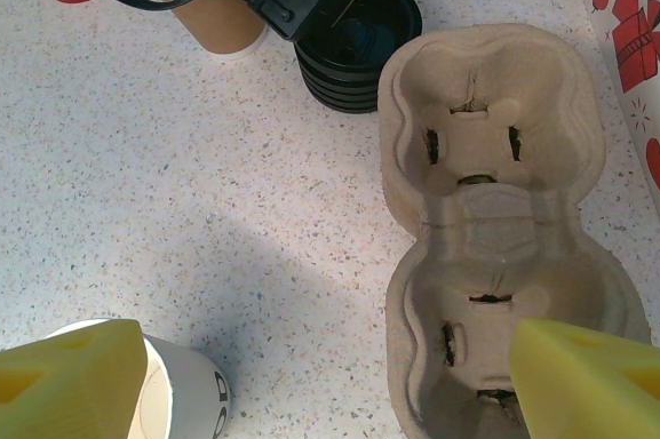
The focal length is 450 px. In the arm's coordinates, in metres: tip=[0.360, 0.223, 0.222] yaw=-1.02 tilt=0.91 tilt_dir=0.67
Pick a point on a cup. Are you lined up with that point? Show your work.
Cup: pixel (184, 401)
Going straight down, the gripper lands at: (377, 371)
Error right in the picture ~ -0.084 m
Error up in the picture ~ -0.015 m
Picture right, in the arm's axes = (cos(yaw), sin(yaw)) = (cos(-1.02), sin(-1.02)) = (0.523, -0.852)
Picture up, in the arm's axes = (-sin(yaw), cos(yaw)) = (0.852, 0.523)
Move = error right * picture right + error up * picture up = -0.084 * (0.523, -0.852) + (-0.015) * (0.852, 0.523) = (-0.057, 0.064) m
New position = tip + move = (0.360, 0.223) + (-0.057, 0.064) = (0.303, 0.287) m
Distance to move = sqrt((-0.057)**2 + 0.064**2) = 0.086 m
Lined up (within 0.02 m)? 0.086 >= 0.02, so no
